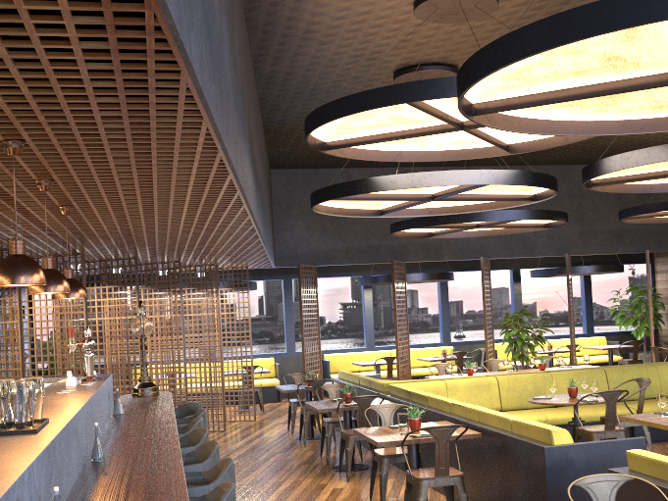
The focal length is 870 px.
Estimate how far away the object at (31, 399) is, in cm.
384.2
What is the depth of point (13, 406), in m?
3.653
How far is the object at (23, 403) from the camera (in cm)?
360.0
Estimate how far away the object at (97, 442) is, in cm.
466.3
